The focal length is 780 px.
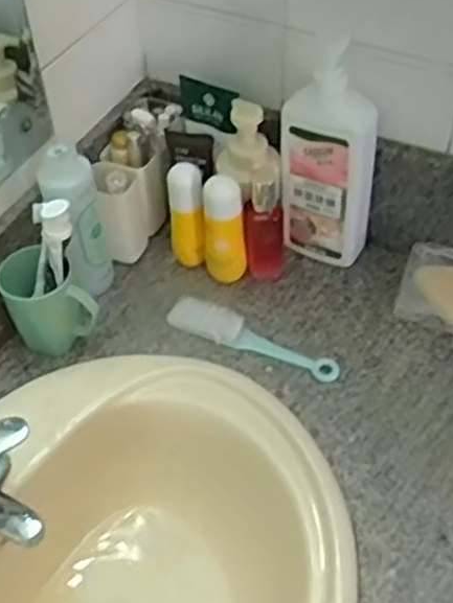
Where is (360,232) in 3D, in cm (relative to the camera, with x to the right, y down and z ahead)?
(15.6, -8.3, 93.7)

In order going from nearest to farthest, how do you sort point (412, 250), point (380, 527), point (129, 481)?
point (380, 527), point (129, 481), point (412, 250)

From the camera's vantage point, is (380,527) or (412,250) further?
(412,250)

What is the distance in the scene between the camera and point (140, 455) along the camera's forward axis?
83.9 cm

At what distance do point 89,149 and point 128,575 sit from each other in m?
0.494

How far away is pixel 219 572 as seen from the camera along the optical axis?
0.817 meters

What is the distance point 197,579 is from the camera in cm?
81.8

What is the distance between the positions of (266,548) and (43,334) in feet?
1.084

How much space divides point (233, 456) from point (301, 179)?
319 mm

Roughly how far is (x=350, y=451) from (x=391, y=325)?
0.170 meters

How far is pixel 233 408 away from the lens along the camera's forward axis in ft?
2.722

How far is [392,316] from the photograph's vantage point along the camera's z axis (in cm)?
91.0

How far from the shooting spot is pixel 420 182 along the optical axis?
0.890 metres

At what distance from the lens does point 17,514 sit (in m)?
0.724

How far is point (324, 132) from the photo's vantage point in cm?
82.8

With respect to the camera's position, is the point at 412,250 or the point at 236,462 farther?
the point at 412,250

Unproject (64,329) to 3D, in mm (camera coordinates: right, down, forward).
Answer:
(-186, 32, 876)

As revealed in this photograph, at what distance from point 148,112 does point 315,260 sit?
277 millimetres

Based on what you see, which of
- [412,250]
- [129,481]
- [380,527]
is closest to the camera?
[380,527]

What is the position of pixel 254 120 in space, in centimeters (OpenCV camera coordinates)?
(3.0, -20.1, 85.8)

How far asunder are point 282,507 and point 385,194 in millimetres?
379

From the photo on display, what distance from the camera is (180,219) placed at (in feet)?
3.026
